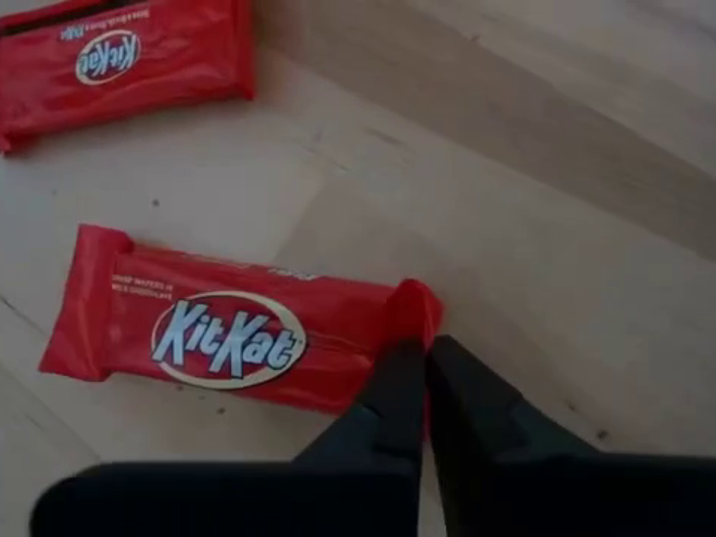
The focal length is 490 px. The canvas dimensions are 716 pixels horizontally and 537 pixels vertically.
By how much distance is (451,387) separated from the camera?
3.06 inches

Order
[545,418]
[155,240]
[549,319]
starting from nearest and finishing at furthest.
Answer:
1. [545,418]
2. [549,319]
3. [155,240]

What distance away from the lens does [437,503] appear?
0.335 feet

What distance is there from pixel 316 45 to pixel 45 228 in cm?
8.4

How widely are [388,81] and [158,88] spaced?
0.175ft

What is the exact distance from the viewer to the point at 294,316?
0.335ft

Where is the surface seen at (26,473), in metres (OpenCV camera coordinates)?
(-0.084, 0.052, 0.123)

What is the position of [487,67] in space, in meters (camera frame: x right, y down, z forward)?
(0.028, -0.044, 0.106)

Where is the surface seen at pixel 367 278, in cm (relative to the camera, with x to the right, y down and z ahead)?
(0.2, 0.2, 10.9)

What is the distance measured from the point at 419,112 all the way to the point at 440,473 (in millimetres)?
75

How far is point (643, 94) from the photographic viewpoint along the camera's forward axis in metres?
0.099

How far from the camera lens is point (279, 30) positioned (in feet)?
0.385

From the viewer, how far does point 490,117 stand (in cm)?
10.5

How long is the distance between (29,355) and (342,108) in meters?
0.101

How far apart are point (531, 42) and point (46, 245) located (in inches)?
5.03

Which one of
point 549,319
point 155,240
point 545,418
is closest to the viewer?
point 545,418

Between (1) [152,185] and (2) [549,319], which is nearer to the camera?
(2) [549,319]

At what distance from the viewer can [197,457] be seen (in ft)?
0.374

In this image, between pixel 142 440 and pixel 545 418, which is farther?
pixel 142 440

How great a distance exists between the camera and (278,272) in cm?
10.7

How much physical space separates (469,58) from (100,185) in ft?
0.312

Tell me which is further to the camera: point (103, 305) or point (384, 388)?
point (103, 305)

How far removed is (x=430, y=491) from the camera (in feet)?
0.337
